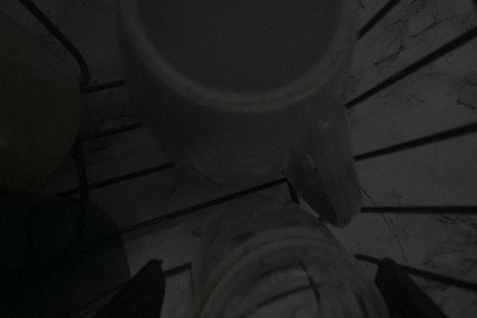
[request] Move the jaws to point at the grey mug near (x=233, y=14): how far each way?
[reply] 0.7 cm to the left, 8.1 cm up.
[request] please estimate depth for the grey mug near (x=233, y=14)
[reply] 5.9 cm.
